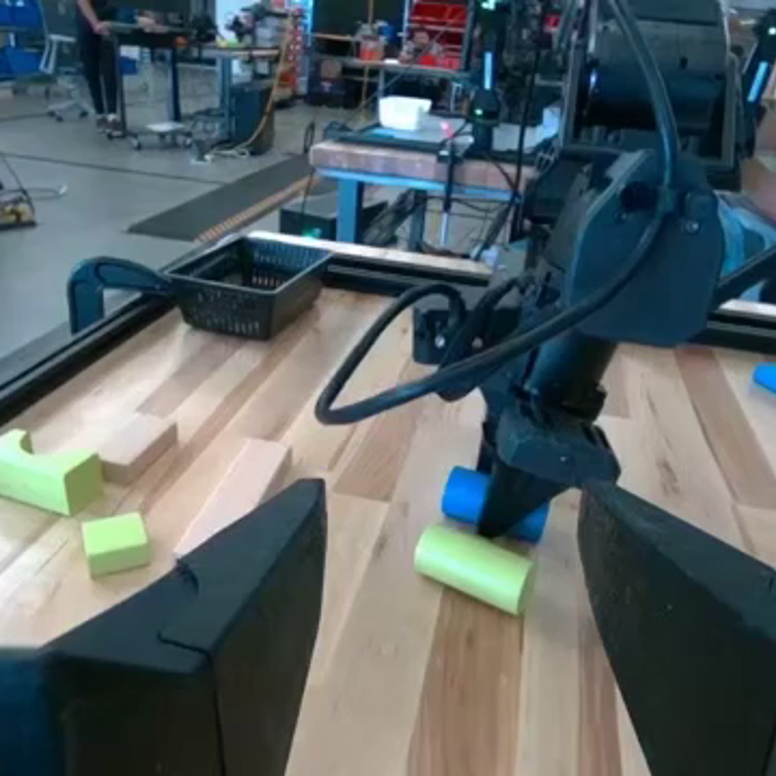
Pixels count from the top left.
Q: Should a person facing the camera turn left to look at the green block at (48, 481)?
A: no
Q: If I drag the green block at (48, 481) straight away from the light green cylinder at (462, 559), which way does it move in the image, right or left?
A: left
